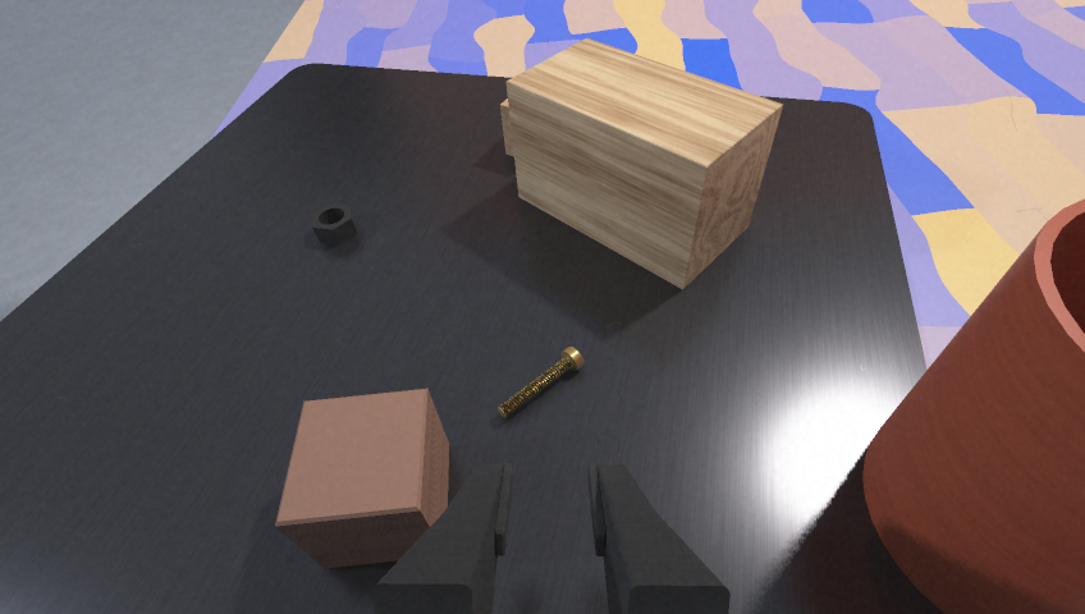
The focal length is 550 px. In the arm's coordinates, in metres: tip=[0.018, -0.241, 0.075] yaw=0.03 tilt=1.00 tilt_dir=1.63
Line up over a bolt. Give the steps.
Bolt: at (543, 380)
Where the gripper would land if it went straight down: (557, 543)
Gap right in the image: about -0.004 m
Gap up in the image: about 0.058 m
Image right, in the arm's axes = (cos(yaw), sin(yaw)) = (cos(0.03), sin(0.03)) = (1.000, 0.030)
Image up, in the arm's axes = (-sin(yaw), cos(yaw)) = (-0.030, 1.000)
Move = gap right * image right + gap up * image up = -0.004 * (1.000, 0.030) + 0.058 * (-0.030, 1.000) = (-0.006, 0.058) m
Target = tip + move = (0.018, -0.241) + (-0.006, 0.058) = (0.012, -0.183) m
Distance to move = sqrt((-0.006)^2 + 0.058^2) = 0.058 m
Lined up to begin with (within 0.02 m)? 0.058 >= 0.02, so no
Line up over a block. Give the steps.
Block: at (365, 477)
Where the gripper would land if it went straight down: (557, 543)
Gap right in the image: about -0.052 m
Gap up in the image: about 0.006 m
Image right, in the arm's axes = (cos(yaw), sin(yaw)) = (cos(0.03), sin(0.03)) = (1.000, 0.030)
Image up, in the arm's axes = (-sin(yaw), cos(yaw)) = (-0.030, 1.000)
Move = gap right * image right + gap up * image up = -0.052 * (1.000, 0.030) + 0.006 * (-0.030, 1.000) = (-0.052, 0.004) m
Target = tip + move = (0.018, -0.241) + (-0.052, 0.004) = (-0.034, -0.237) m
Distance to move = sqrt((-0.052)^2 + 0.004^2) = 0.052 m
Lined up to begin with (within 0.02 m)? 0.052 >= 0.02, so no
